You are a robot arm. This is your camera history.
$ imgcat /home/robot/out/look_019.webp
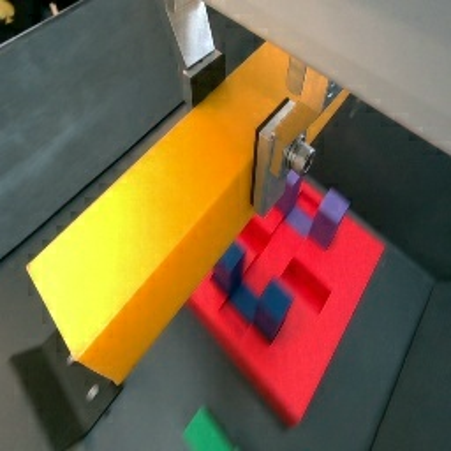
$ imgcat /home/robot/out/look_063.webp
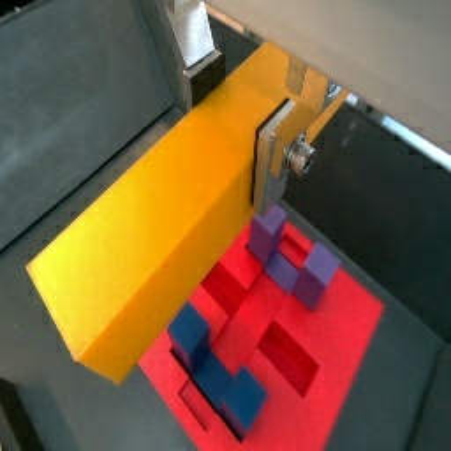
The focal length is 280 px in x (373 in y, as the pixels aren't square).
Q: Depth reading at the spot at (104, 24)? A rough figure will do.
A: 476 millimeters
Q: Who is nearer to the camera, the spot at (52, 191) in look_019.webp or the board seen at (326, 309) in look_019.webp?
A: the board seen at (326, 309) in look_019.webp
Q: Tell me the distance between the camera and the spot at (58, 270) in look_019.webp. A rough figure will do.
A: 101 millimeters
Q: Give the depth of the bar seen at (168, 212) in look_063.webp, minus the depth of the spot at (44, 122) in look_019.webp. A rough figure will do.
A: -368 millimeters
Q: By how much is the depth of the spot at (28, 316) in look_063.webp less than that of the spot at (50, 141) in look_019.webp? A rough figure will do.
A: 103 millimeters
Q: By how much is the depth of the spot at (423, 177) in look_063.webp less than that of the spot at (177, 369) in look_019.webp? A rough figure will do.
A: 106 millimeters
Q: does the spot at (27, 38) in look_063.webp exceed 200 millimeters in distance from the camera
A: yes
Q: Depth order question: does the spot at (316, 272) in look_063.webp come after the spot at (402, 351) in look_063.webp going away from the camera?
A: no
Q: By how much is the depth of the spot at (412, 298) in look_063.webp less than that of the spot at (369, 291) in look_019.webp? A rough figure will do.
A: 59 millimeters
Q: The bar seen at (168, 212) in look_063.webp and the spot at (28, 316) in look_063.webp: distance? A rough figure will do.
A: 377 millimeters
